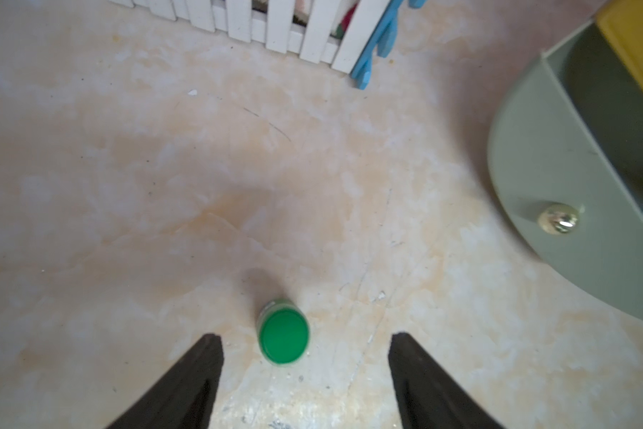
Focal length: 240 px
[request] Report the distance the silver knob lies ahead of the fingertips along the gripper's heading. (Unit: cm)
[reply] about 10 centimetres
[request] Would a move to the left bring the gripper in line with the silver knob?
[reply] no
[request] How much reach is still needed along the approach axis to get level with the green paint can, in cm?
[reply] about 4 centimetres
